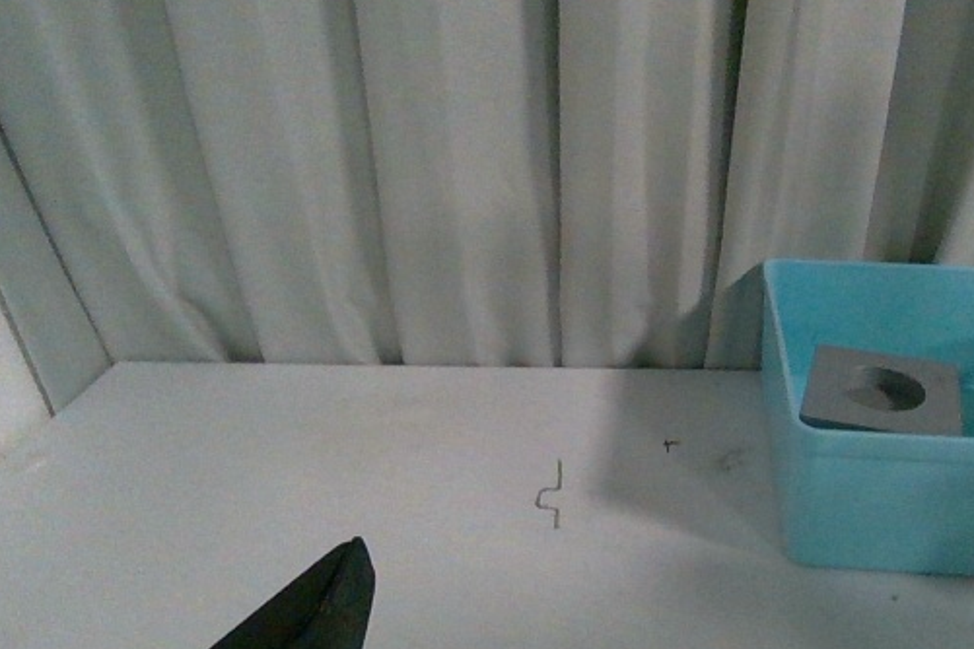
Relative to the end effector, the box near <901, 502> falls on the right.
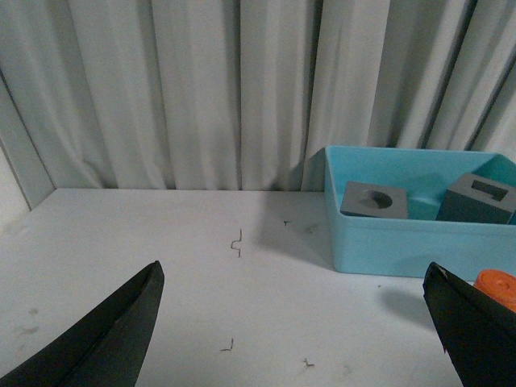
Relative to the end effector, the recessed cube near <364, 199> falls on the right.
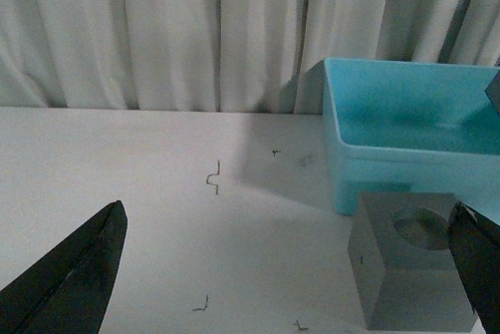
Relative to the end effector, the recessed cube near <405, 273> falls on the right.
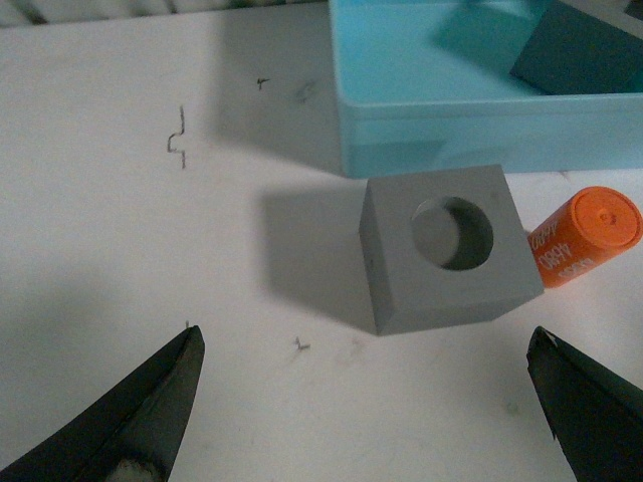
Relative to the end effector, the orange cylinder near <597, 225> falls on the right.
